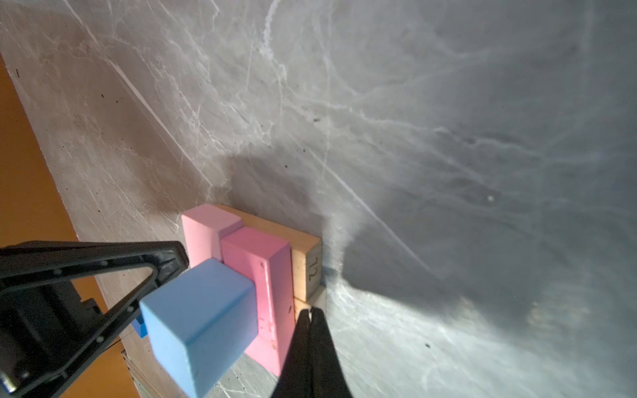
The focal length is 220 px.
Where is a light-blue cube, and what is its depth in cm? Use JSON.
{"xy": [200, 312], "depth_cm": 8.1}
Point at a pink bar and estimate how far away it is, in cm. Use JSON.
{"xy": [209, 223], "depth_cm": 10.6}
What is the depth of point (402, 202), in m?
0.08
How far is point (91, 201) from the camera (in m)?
0.31
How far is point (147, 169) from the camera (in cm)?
18.6
